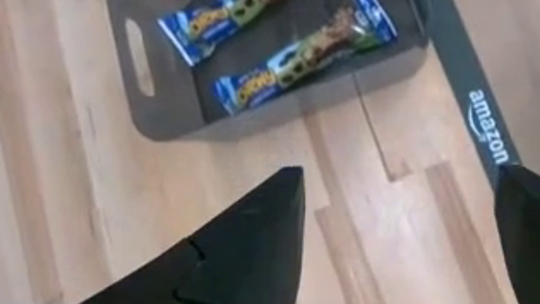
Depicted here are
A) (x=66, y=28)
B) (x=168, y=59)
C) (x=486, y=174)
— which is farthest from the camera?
(x=66, y=28)

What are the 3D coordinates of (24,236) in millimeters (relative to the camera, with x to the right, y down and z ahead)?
(-188, 64, 480)

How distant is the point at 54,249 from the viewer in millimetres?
468

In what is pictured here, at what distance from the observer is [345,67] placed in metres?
0.383

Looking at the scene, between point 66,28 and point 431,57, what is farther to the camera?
point 66,28

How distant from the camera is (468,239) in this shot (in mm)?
355

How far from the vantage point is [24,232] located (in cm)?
48.0

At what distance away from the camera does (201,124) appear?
42.0 cm

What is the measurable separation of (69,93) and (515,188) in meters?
0.441

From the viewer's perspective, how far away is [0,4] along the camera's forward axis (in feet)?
1.699

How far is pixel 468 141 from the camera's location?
0.361 m

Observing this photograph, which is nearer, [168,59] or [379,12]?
[379,12]

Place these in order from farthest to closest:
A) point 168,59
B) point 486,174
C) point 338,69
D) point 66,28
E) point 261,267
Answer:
point 66,28 > point 168,59 > point 338,69 > point 486,174 > point 261,267

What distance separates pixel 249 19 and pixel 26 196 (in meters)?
0.231

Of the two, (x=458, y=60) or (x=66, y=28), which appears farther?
(x=66, y=28)

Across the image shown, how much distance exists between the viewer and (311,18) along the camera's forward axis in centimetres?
40.7

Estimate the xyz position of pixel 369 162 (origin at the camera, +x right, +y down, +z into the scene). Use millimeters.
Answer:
(70, 7, 385)

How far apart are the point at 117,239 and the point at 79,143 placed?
0.084 metres

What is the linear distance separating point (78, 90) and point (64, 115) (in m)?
0.023

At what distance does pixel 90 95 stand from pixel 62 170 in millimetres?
63

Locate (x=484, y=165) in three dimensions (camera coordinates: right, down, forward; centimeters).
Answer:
(14.2, 1.0, 35.6)

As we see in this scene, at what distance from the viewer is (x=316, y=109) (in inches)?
15.69

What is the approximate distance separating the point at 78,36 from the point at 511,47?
1.136ft
